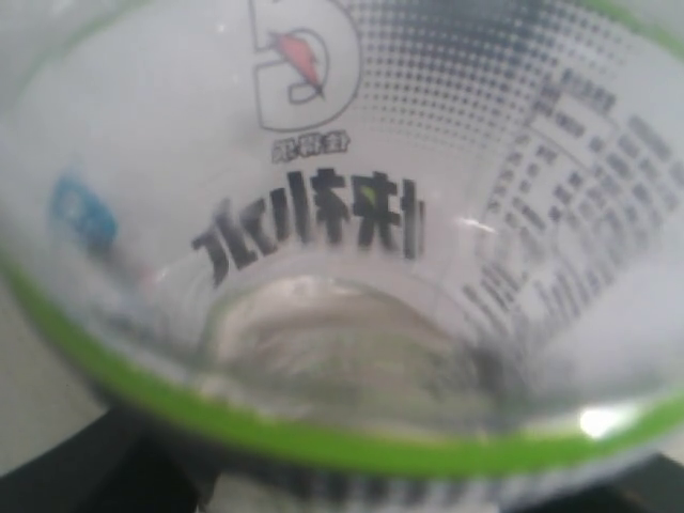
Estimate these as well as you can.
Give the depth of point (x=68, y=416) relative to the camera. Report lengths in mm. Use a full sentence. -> From the lens, point (x=68, y=416) is about 156 mm away.
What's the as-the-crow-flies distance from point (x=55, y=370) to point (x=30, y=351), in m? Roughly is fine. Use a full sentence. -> A string stretched from point (x=55, y=370) to point (x=30, y=351) would measure 0.01 m.
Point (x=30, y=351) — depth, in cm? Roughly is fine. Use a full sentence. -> The distance between the lens and point (x=30, y=351) is 16 cm.
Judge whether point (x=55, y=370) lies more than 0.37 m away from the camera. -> No
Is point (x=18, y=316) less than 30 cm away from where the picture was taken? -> Yes
